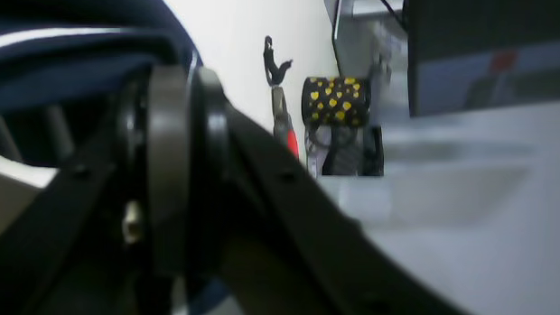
Relative to the camera, the spot at (x=29, y=241) sits at a depth of 6.5 centimetres.
Relative to the camera, the spot at (x=90, y=182) sits at a depth of 8.0 centimetres.
Relative to the camera, the spot at (x=367, y=198) sits at a depth of 90.3 centimetres.
Relative to the camera, the spot at (x=2, y=265) sits at a depth of 5.9 centimetres.
Relative to the camera, the spot at (x=323, y=242) sits at a depth of 7.2 centimetres.
Relative to the camera, the spot at (x=177, y=191) sits at a depth of 9.5 centimetres.
The scene depth at the spot at (x=346, y=153) is 100.7 centimetres.
A straight line from the spot at (x=2, y=265) to the spot at (x=346, y=153) would be 96.1 centimetres long.
